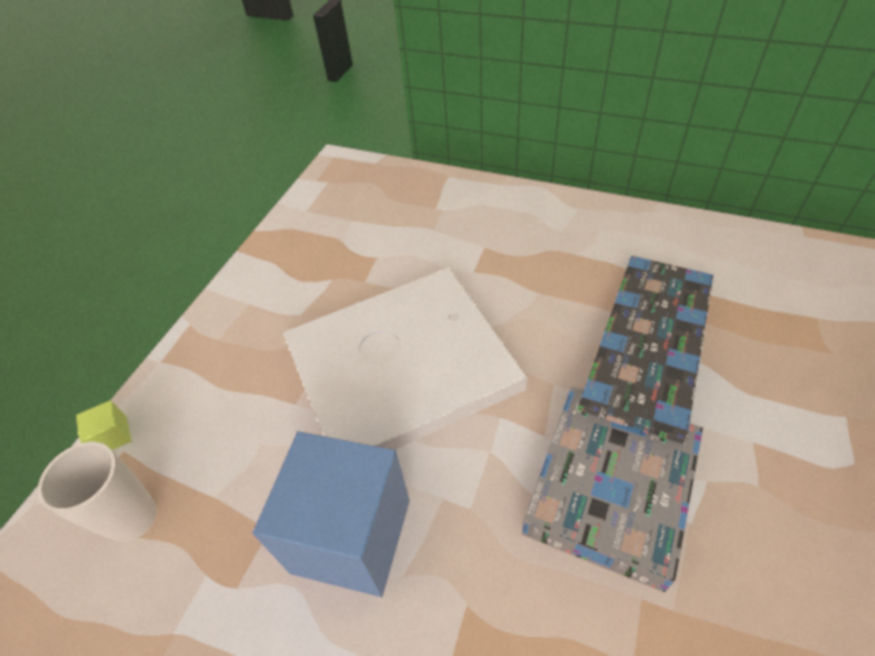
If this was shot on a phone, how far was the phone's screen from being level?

39 deg

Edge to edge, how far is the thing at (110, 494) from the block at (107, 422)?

4 cm

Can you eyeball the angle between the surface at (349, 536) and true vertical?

90 deg

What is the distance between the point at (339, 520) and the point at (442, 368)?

16 cm

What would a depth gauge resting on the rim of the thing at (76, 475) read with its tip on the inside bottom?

7 cm

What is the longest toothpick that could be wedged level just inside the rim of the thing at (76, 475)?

4 cm

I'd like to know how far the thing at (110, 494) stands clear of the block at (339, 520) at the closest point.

10 cm

